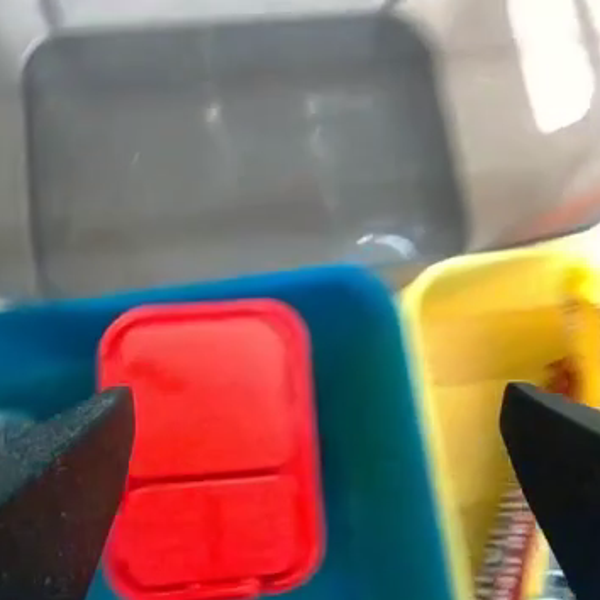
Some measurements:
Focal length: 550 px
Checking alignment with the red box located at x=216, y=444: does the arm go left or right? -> left
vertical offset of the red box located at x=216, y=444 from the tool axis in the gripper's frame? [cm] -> 2 cm down
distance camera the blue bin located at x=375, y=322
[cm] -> approximately 16 cm
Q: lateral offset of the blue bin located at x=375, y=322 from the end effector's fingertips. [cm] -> 2 cm right
